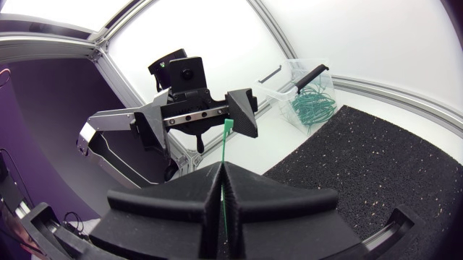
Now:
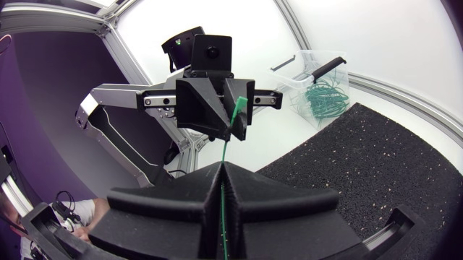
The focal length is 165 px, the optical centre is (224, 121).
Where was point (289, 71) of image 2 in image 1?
[276, 81]
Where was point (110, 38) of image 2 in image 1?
[102, 62]
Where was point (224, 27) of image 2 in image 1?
[211, 44]
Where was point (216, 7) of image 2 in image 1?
[202, 25]
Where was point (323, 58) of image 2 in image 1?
[308, 66]
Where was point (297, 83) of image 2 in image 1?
[282, 95]
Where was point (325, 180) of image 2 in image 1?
[317, 184]
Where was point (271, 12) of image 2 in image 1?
[255, 25]
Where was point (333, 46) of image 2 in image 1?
[317, 53]
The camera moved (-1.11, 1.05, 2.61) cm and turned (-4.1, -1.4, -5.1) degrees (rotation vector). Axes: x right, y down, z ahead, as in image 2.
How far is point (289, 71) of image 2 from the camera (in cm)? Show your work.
Same point in image 1: (276, 81)
Lens distortion: too large to triangulate
Depth by eye ≈ 71.7 cm
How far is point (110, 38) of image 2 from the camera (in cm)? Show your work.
Same point in image 1: (102, 62)
Lens distortion: too large to triangulate
Depth by eye ≈ 53.8 cm
